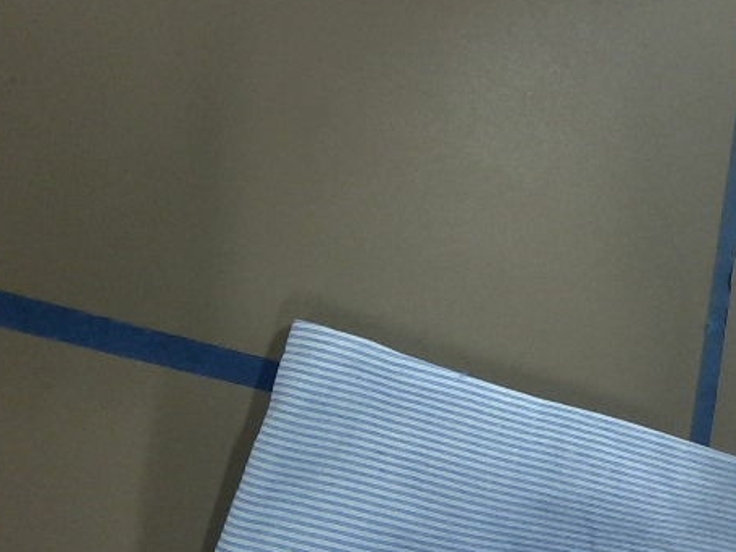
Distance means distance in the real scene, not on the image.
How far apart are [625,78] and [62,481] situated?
0.799ft

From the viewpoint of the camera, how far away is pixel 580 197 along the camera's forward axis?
0.279m

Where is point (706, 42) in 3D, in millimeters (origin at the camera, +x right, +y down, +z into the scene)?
(141, -97, 306)

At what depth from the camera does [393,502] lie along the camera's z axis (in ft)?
0.786

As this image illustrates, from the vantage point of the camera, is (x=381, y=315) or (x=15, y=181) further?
(x=381, y=315)

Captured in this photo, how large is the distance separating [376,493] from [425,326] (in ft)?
0.187

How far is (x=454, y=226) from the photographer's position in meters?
0.262

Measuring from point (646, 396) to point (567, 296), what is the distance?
0.163 ft

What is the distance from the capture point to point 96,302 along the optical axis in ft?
0.743

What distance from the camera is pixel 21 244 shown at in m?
0.223

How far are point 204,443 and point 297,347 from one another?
0.040 m

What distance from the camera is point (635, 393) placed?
27.5 cm

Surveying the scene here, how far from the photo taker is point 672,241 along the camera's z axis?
28.8 centimetres

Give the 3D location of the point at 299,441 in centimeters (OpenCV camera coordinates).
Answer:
(-2.1, 5.2, 23.5)

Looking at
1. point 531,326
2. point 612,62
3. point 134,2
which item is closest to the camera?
point 134,2

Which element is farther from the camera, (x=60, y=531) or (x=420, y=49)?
(x=420, y=49)

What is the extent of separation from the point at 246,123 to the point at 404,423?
4.34 inches

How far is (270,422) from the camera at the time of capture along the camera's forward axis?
23.4 cm

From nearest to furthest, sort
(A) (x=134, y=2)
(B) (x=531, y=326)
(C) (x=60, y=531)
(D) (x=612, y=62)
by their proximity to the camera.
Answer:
(C) (x=60, y=531) → (A) (x=134, y=2) → (B) (x=531, y=326) → (D) (x=612, y=62)

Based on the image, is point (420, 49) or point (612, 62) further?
point (612, 62)

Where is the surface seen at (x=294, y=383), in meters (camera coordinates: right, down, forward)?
(-0.023, 0.034, 0.236)

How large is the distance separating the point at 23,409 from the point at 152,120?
9.3 cm

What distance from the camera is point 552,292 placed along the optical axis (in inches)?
10.64
